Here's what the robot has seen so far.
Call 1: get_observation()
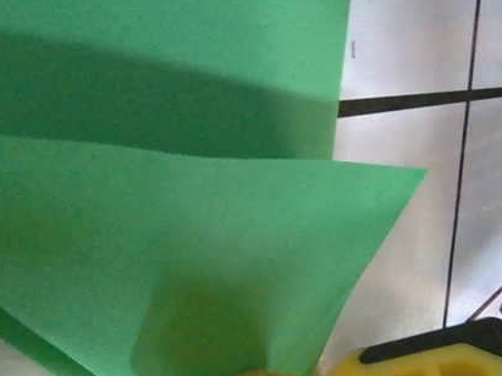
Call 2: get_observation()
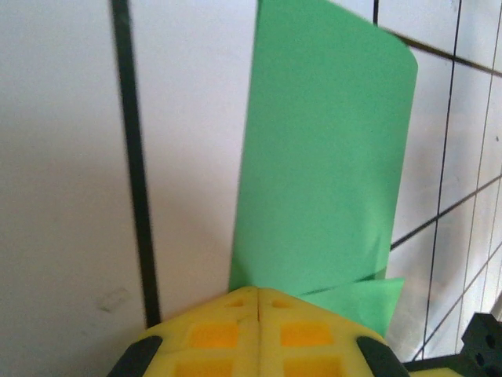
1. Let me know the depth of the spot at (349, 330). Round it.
7 cm
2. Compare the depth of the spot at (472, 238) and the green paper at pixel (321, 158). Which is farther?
the spot at (472, 238)
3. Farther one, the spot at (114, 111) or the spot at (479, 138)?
the spot at (479, 138)
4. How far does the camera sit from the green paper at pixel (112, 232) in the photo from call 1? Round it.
7 cm
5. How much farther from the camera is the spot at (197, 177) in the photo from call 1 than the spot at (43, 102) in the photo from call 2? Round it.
2 cm
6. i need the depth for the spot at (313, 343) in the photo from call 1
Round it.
11 cm
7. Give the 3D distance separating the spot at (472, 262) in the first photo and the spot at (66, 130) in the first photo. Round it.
19 cm
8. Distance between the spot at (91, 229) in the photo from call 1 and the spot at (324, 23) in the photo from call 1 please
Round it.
7 cm
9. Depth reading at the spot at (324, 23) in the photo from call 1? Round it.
10 cm
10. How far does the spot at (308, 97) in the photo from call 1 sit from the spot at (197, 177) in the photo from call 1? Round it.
4 cm
